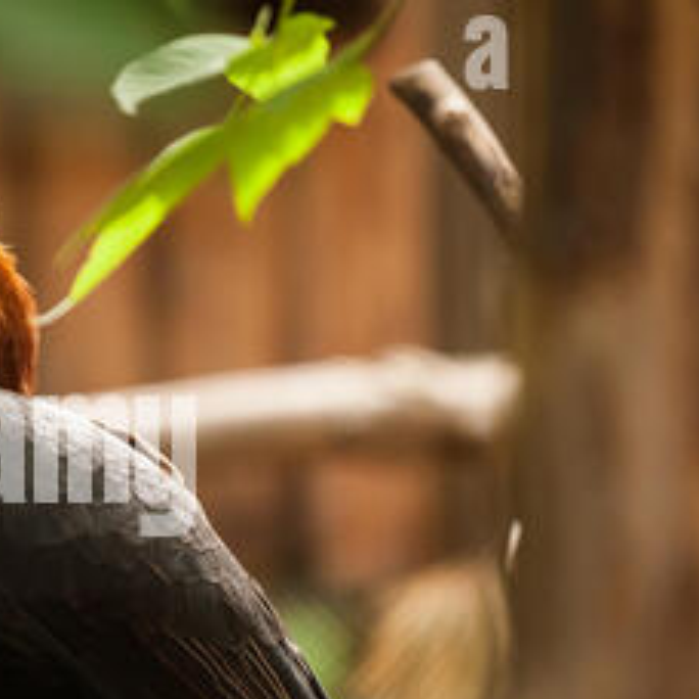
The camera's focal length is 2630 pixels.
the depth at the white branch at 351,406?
134.7 centimetres

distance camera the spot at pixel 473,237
118.8 centimetres

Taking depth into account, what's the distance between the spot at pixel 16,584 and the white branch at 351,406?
35.5 centimetres

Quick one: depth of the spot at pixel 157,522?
105.6 centimetres

